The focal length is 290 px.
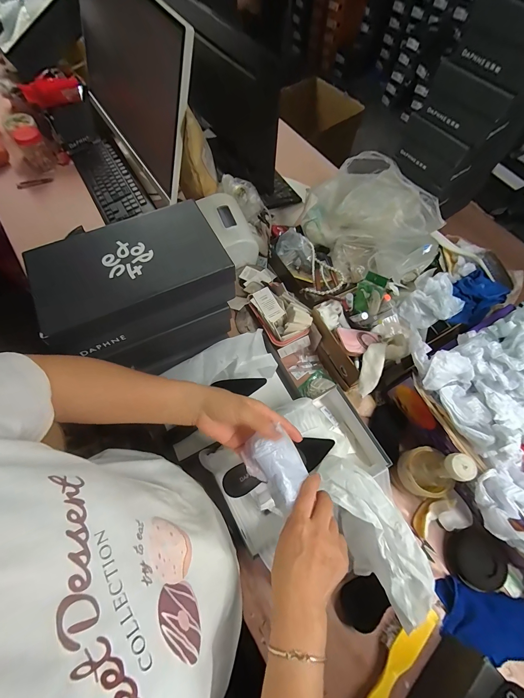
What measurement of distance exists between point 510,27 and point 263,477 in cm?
84.5

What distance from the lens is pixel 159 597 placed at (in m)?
0.230

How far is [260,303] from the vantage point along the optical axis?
69.2cm

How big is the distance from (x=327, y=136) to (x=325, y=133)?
1.6cm

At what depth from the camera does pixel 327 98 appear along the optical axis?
62.45 inches

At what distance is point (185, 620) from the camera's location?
0.234m

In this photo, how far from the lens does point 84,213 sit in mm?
991

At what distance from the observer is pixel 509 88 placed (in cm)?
52.8

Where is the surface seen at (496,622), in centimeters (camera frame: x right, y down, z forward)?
(39.2, 45.7, 49.2)

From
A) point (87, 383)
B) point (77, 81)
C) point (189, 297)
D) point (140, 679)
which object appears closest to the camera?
point (140, 679)

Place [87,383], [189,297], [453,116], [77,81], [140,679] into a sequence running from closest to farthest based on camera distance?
[140,679] → [87,383] → [189,297] → [453,116] → [77,81]

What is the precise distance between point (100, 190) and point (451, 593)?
1.278 meters

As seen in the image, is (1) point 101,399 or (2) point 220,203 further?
(2) point 220,203

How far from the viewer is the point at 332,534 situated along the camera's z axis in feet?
1.083

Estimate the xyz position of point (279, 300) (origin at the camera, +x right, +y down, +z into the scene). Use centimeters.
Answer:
(4.0, -11.3, 69.0)

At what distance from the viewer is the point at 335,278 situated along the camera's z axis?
2.259 ft

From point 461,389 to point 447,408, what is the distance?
57mm

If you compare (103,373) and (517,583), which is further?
(517,583)

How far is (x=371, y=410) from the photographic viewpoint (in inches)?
25.89

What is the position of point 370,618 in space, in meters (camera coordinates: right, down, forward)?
(0.181, 0.452, 0.492)

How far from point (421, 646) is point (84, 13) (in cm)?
170.1

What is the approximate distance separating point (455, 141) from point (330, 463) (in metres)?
0.734

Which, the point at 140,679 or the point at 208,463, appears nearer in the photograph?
the point at 140,679
